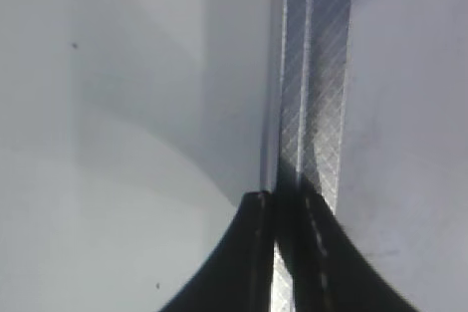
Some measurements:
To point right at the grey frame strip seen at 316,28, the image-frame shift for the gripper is up.
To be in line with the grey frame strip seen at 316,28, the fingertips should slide 6 mm to the right.
